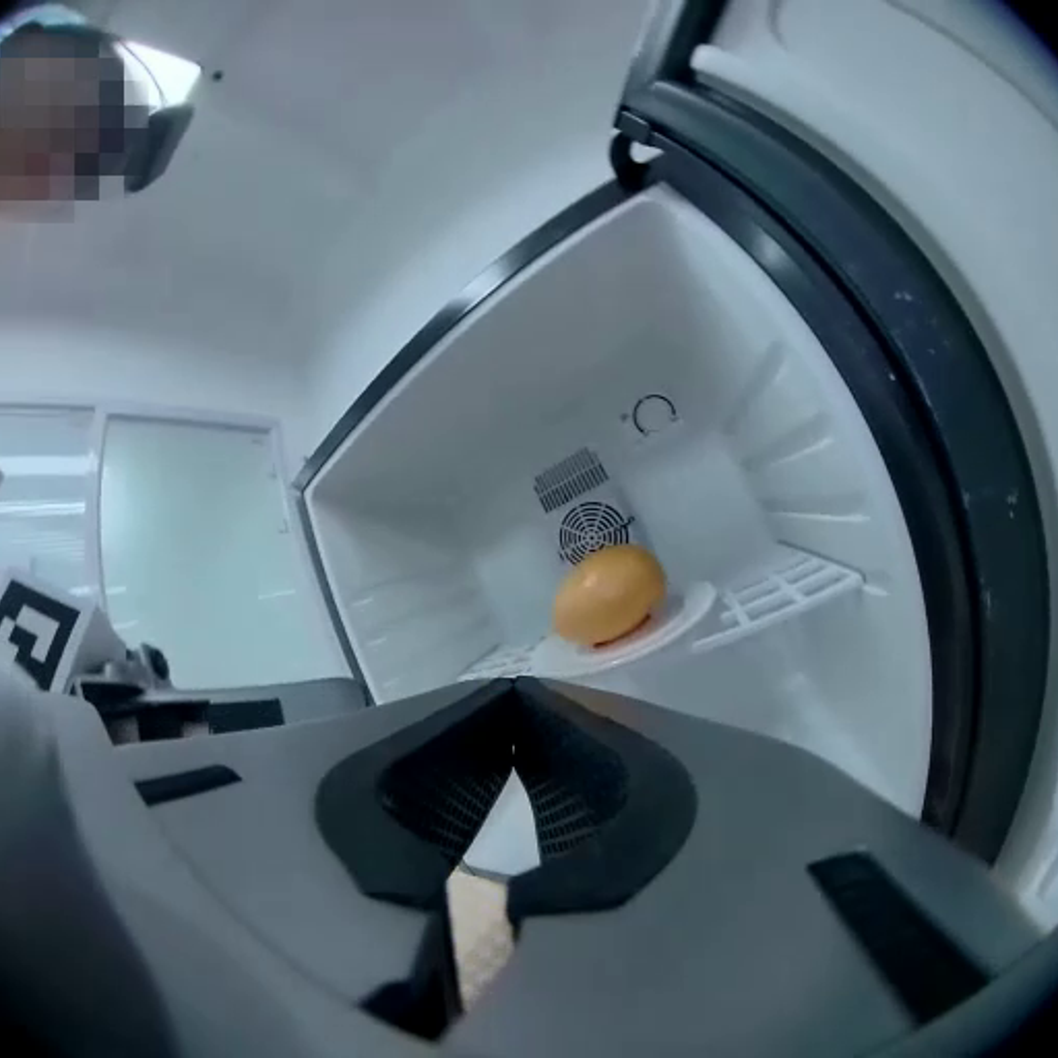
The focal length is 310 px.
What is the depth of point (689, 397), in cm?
29.8
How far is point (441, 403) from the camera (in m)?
0.24
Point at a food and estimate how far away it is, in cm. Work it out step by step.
Location: (612, 589)
Endpoints: (566, 637), (650, 552)
Span in pixels = sqrt((650 - 566)^2 + (637 - 552)^2) = 120 px
Real span ≈ 8.9 cm
Depth = focal length * real span / span in pixels = 310 * 8.9 / 120 = 23.0 cm
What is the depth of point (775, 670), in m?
0.27
